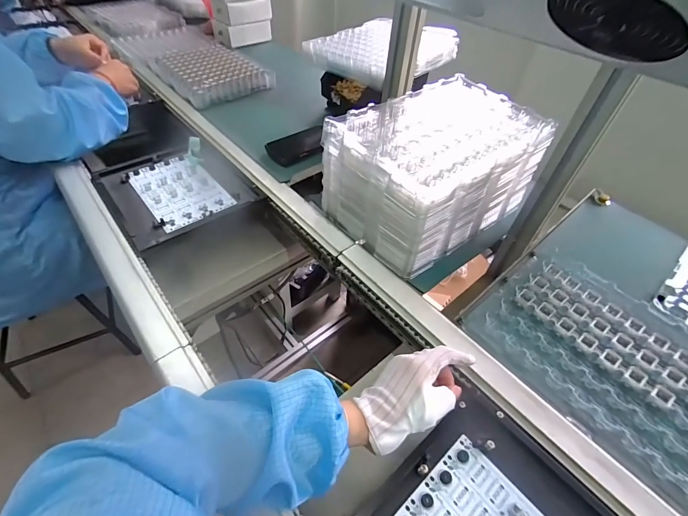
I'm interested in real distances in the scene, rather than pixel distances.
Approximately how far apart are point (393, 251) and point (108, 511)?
410 millimetres

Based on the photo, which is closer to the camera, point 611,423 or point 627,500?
point 627,500

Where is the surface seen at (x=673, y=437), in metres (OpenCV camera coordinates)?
(0.370, 0.201, 0.378)

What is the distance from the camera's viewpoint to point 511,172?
546mm

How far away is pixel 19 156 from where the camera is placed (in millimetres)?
619

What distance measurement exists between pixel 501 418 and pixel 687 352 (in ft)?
0.903

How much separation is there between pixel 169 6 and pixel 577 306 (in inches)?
65.77

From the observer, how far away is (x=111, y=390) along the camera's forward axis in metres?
1.105

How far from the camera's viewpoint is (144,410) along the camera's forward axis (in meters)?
0.314

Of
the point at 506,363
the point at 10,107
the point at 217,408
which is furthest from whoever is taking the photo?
the point at 10,107

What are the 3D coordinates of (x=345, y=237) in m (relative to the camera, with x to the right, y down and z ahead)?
(0.003, -0.036, 0.575)

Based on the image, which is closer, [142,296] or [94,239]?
[142,296]

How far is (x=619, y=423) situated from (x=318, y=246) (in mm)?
451

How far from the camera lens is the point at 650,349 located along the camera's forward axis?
0.434 metres

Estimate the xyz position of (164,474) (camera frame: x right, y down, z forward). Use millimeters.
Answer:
(-135, 163, 254)

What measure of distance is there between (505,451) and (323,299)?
1069 millimetres

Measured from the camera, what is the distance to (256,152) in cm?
73.6

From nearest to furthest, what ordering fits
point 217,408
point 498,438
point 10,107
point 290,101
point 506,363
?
1. point 217,408
2. point 498,438
3. point 506,363
4. point 10,107
5. point 290,101

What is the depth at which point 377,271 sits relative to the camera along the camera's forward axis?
52.2 cm

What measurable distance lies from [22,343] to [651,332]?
1.748 meters

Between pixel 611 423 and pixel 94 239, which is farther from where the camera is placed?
pixel 94 239

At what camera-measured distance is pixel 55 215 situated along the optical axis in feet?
2.537

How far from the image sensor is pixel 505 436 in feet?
1.220
